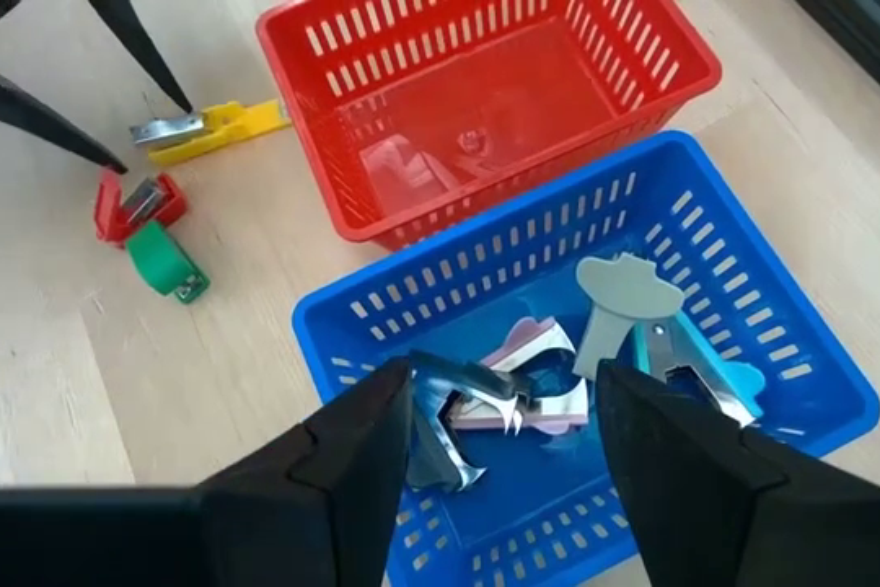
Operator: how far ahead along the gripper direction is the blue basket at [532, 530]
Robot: 5.8 centimetres.
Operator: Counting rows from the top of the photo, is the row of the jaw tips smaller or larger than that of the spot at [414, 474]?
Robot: The row number is smaller for the jaw tips.
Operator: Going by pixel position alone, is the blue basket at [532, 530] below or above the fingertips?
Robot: The blue basket at [532, 530] appears below the fingertips in the camera image.
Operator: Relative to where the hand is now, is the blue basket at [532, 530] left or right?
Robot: For the blue basket at [532, 530], it's right.
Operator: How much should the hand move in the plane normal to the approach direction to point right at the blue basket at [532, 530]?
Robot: You'd move 1.8 centimetres right and 9.8 centimetres down.
